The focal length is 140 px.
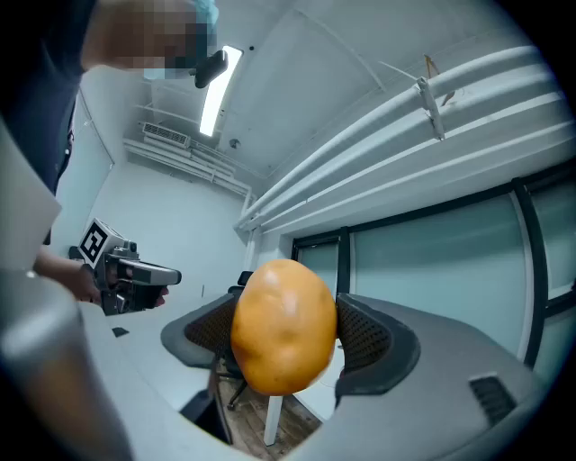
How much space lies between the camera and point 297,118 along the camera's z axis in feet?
5.783

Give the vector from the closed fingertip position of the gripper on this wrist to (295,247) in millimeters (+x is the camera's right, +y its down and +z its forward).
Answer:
(131, 251, 2075)

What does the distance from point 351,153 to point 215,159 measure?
2.429 m

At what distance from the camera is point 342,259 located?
140.5cm

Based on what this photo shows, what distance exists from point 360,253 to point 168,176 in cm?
351.7

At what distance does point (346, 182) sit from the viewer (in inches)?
45.49

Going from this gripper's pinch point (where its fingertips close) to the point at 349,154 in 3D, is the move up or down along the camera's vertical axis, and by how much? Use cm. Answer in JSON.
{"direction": "up", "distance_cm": 63.8}

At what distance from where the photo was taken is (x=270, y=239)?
2.405m

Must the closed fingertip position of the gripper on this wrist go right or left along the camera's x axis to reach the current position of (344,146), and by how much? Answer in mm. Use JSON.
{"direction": "right", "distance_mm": 374}

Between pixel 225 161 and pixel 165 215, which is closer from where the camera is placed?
pixel 165 215

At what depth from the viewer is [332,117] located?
1643 millimetres

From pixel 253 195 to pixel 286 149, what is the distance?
3.978 ft

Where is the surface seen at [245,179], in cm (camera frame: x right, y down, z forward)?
(-96.3, -110.1, 289.6)

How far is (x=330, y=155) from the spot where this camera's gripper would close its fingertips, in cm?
99.7

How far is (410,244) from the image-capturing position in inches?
37.32

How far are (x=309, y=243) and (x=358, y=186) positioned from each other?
105.7 cm

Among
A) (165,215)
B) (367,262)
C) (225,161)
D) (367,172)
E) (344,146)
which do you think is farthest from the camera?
(225,161)

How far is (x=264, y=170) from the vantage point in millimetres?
2919

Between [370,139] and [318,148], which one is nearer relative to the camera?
[370,139]

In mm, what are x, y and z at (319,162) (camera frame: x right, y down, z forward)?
(240, -495, 948)

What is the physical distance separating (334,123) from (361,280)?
207.1 cm

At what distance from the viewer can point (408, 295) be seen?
2.761ft

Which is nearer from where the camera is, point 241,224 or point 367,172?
point 367,172

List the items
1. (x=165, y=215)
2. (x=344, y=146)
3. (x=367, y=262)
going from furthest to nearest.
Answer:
(x=165, y=215) > (x=367, y=262) > (x=344, y=146)

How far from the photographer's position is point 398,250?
3.379 ft

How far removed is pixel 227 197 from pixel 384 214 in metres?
2.864

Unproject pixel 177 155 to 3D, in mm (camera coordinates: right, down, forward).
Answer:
(-1997, -1326, 1887)
